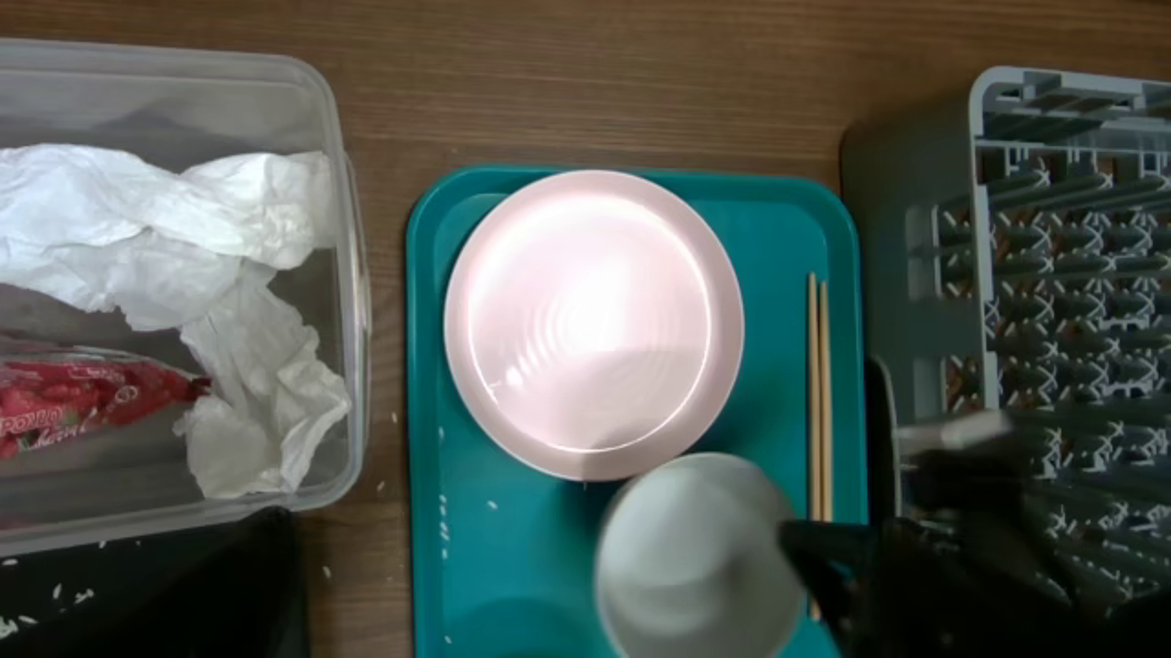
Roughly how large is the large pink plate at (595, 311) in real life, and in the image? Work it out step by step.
Actual size: about 18.9 cm
Opposite edges: (593, 170), (593, 479)
Size in the image = 479 - 170 = 309 px
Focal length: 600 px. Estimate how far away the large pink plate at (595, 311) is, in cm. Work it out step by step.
Distance = focal length * actual size / size in the image = 600 * 18.9 / 309 = 36.7 cm
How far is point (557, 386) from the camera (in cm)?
36.8
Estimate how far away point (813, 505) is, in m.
0.413
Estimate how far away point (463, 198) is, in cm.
36.1
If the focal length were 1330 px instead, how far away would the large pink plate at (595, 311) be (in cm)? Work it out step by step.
Distance = focal length * actual size / size in the image = 1330 * 18.9 / 309 = 81.3 cm
